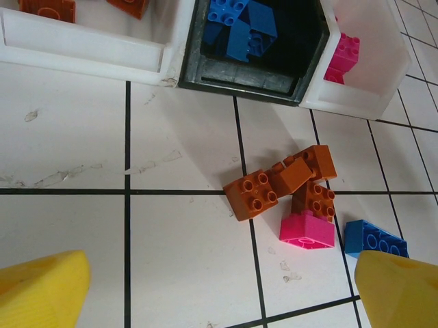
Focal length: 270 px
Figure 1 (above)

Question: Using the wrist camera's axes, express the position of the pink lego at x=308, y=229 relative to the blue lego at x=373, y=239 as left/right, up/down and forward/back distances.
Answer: left 3.1 inches, then up 0.8 inches, then back 1.8 inches

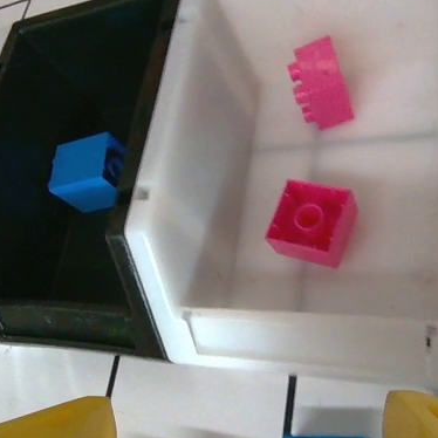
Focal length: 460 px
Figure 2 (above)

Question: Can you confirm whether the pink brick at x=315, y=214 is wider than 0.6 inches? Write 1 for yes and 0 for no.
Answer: 1

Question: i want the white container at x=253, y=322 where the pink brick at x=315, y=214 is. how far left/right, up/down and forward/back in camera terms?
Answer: right 1.1 inches, then up 1.7 inches, then forward 1.2 inches

